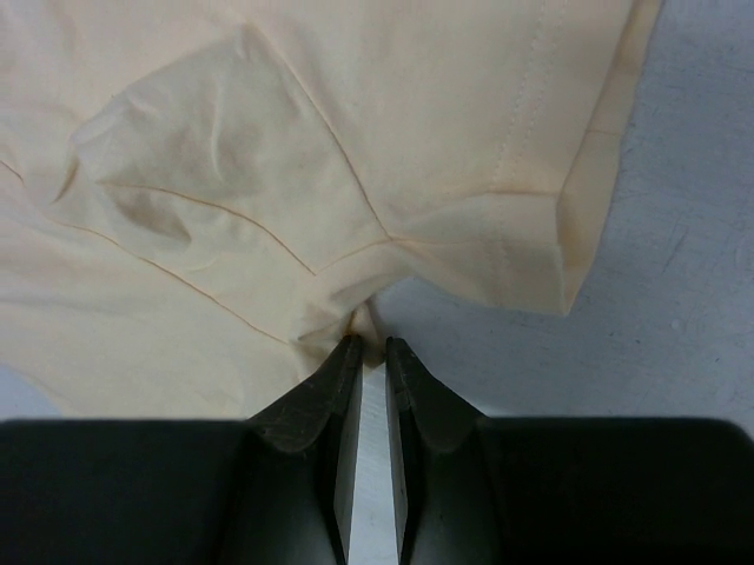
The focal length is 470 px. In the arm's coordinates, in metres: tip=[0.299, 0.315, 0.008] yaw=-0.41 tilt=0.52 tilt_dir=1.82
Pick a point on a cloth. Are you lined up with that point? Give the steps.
Cloth: pixel (229, 170)
Where the gripper would land: (367, 335)
Gap right in the picture: about -0.046 m
Gap up in the picture: about 0.050 m
Picture right, in the arm's axes = (cos(yaw), sin(yaw)) = (cos(-0.41), sin(-0.41)) = (0.917, -0.399)
Picture up, in the arm's axes = (-sin(yaw), cos(yaw)) = (0.399, 0.917)
Move = gap right * picture right + gap up * picture up = -0.046 * (0.917, -0.399) + 0.050 * (0.399, 0.917) = (-0.022, 0.064) m
Target = tip + move = (0.299, 0.315) + (-0.022, 0.064) = (0.277, 0.379) m
Length of the move = sqrt((-0.022)^2 + 0.064^2) = 0.068 m
Lined up (within 0.02 m)? 0.068 >= 0.02, so no
